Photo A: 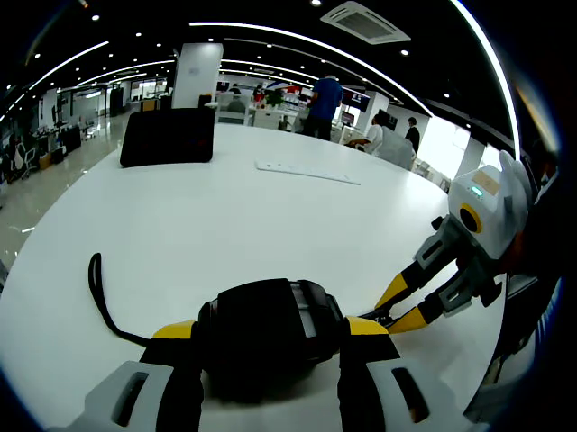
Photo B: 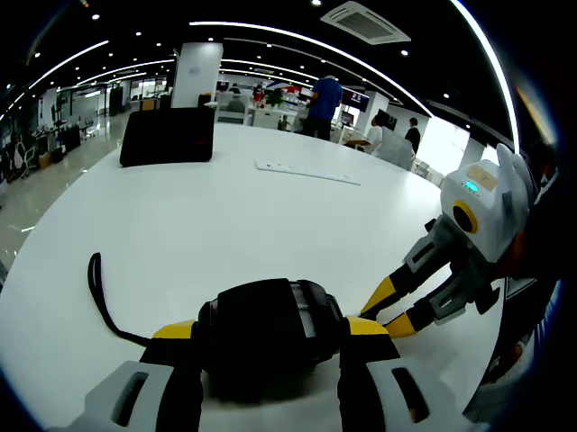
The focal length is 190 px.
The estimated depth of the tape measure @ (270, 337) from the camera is 69 millimeters.
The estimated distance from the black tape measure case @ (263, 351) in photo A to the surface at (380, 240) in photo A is 294 millimeters.
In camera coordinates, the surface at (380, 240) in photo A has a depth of 296 millimeters.
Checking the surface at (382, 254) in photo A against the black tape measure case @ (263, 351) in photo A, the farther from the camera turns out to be the surface at (382, 254) in photo A.
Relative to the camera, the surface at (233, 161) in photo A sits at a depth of 422 millimeters.
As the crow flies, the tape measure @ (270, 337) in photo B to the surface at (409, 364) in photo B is 60 millimeters.
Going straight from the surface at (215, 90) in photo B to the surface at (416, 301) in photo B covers 6148 millimeters.
